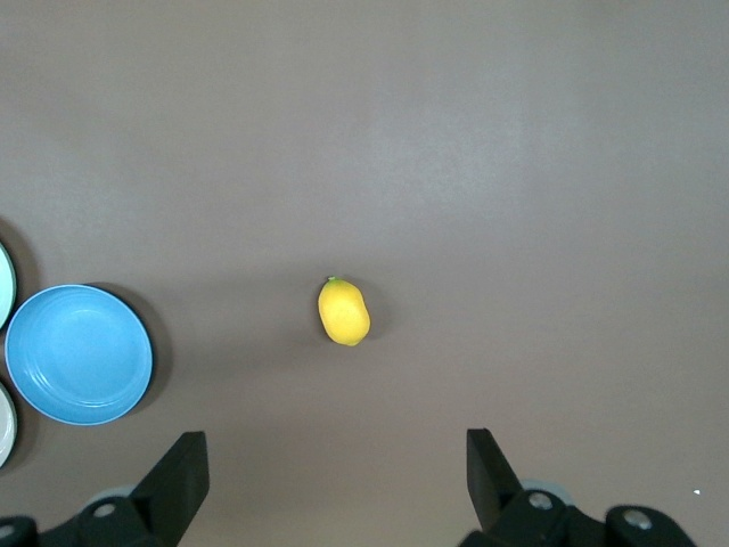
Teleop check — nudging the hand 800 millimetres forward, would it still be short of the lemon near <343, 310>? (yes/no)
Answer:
No.
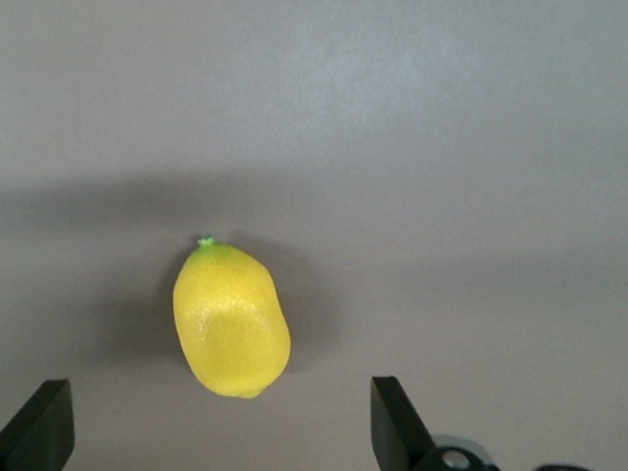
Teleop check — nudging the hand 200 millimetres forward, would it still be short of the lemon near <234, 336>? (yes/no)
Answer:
No.
